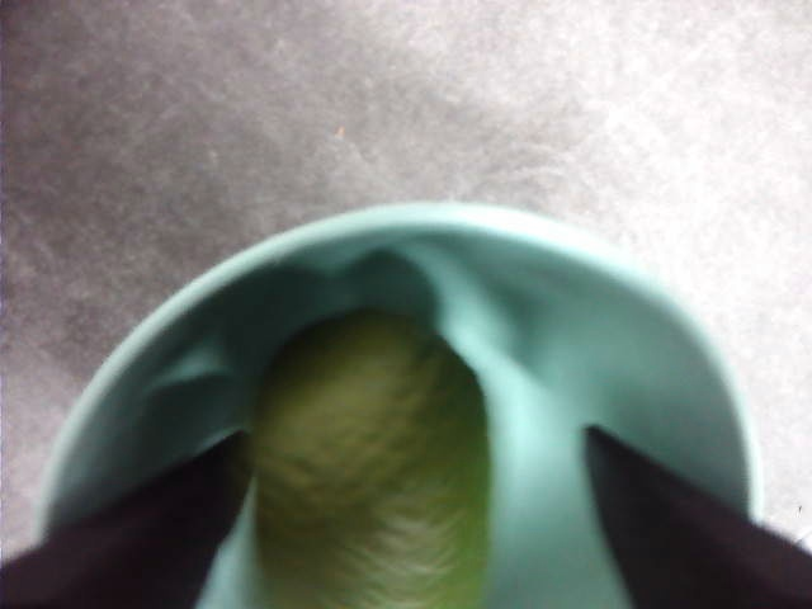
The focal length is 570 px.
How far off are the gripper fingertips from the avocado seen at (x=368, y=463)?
From the fingertips, the distance to the avocado seen at (x=368, y=463) comes to 1 inch.
